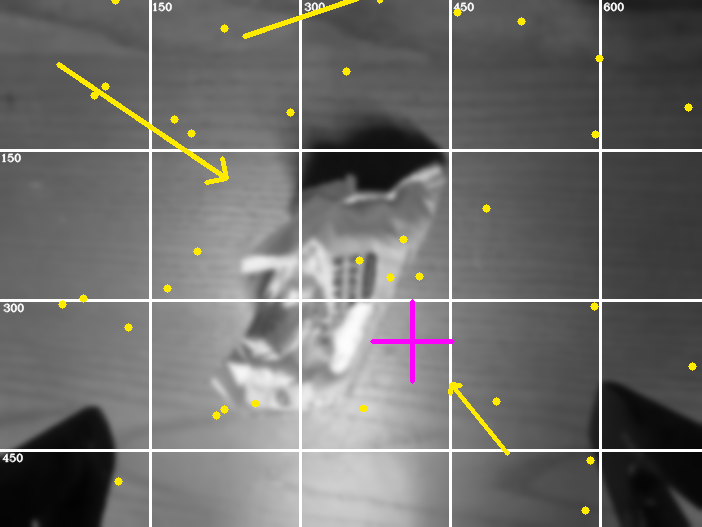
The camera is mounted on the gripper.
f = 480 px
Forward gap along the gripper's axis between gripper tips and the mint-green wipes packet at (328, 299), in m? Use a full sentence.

The fingertips would come level with the mint-green wipes packet at (328, 299) after a forward move of 0.07 m.

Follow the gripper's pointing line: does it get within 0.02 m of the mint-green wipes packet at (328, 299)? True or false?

true

